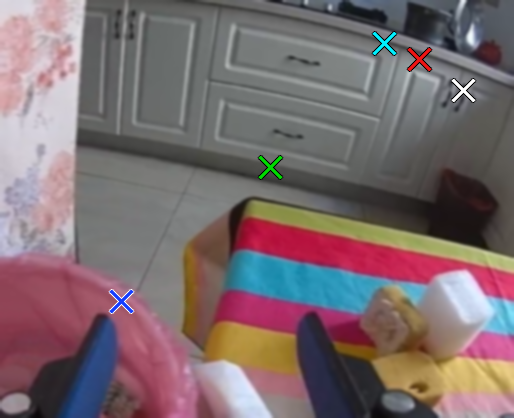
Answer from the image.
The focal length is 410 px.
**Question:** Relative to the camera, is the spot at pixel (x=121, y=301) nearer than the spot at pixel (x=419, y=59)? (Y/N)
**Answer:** Y

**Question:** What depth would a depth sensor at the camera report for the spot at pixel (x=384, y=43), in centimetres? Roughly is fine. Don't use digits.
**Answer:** one hundred fifty-four centimetres

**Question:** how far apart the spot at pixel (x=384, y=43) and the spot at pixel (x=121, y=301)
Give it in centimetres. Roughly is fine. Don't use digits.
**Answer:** one hundred fifty-nine centimetres

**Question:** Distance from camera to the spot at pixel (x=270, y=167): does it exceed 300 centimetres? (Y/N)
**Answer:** N

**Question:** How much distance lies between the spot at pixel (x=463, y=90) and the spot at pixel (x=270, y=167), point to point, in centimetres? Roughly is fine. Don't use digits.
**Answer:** ninety-six centimetres

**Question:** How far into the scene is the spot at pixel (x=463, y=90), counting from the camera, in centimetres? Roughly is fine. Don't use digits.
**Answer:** one hundred fifty-nine centimetres

